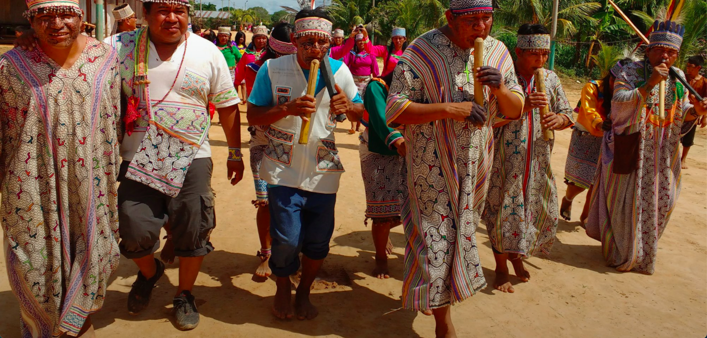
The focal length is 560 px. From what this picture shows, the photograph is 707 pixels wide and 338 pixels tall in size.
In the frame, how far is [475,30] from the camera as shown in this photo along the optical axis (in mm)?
3289

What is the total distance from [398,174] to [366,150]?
34 centimetres

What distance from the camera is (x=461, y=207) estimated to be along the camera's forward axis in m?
3.46

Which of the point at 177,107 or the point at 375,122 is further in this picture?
the point at 375,122

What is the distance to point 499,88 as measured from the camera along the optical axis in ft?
10.7

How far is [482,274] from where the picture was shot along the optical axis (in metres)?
3.54

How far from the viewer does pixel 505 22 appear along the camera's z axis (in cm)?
2722

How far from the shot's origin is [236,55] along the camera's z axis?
12875mm

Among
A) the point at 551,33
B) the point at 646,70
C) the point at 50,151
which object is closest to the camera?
the point at 50,151

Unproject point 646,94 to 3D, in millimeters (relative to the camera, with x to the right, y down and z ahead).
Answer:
(2571, -655, 4898)

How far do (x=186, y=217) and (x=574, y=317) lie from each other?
2982mm

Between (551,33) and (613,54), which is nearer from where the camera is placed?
(551,33)

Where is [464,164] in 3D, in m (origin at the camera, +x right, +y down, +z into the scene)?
(0.68, -0.03, 3.43)

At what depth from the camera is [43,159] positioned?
3.10 metres

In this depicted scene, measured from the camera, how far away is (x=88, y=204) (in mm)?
3195

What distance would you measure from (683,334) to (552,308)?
93cm

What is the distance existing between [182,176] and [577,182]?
470cm

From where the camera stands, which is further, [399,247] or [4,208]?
[399,247]

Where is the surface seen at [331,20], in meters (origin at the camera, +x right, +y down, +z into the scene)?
(-0.15, -1.00, 3.76)

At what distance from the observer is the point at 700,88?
29.2ft

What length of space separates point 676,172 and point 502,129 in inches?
90.2

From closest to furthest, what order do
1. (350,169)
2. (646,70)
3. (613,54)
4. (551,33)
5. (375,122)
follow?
(375,122) < (646,70) < (350,169) < (551,33) < (613,54)

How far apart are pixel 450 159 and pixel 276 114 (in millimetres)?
1139
